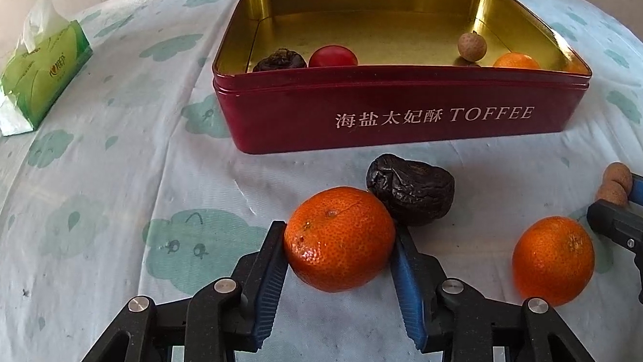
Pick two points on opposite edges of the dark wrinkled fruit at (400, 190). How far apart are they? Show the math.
Actual span ≈ 3.8 cm
Edge pixels: (365, 181), (451, 203)
Apparent span = √((451 − 365)² + (203 − 181)²) = 89 px
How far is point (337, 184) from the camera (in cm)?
14.7
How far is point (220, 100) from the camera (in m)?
0.135
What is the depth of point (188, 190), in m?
0.144
